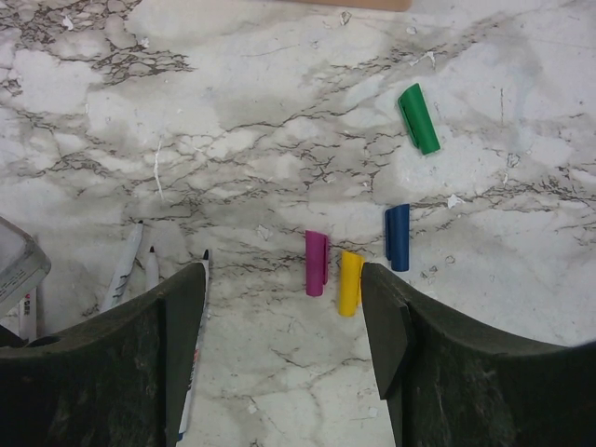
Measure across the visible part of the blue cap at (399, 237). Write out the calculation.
True size ≈ 1.5 cm
Endpoints: (385, 237), (409, 237)
Apparent size = 409 - 385 = 24 px
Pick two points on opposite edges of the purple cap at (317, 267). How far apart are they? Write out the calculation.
True size ≈ 4.1 cm
Endpoints: (317, 232), (317, 296)
Apparent size = 296 - 232 = 64 px
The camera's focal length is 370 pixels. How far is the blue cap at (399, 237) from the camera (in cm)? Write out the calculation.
Depth = focal length · true size / apparent size = 370 · 1.5 / 24 = 23.1 cm
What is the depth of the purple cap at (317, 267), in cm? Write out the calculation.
Depth = focal length · true size / apparent size = 370 · 4.1 / 64 = 23.7 cm
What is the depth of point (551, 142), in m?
0.222
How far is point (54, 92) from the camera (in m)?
0.248
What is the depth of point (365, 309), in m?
0.140
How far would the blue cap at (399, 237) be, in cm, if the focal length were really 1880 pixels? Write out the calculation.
Depth = focal length · true size / apparent size = 1880 · 1.5 / 24 = 117.5 cm
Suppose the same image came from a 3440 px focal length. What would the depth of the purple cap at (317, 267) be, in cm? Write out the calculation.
Depth = focal length · true size / apparent size = 3440 · 4.1 / 64 = 220.4 cm
